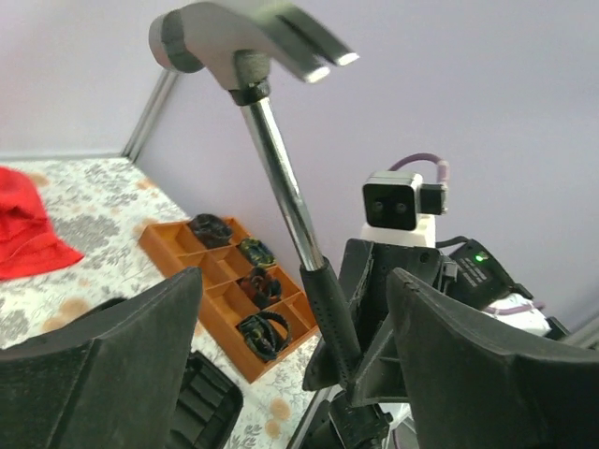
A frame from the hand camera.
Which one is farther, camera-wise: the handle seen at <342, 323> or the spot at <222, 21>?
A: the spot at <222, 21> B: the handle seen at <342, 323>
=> B: the handle seen at <342, 323>
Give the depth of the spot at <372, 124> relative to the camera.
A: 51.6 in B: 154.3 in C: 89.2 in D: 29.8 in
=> D: 29.8 in
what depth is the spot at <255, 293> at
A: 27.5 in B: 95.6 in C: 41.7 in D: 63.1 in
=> A: 27.5 in
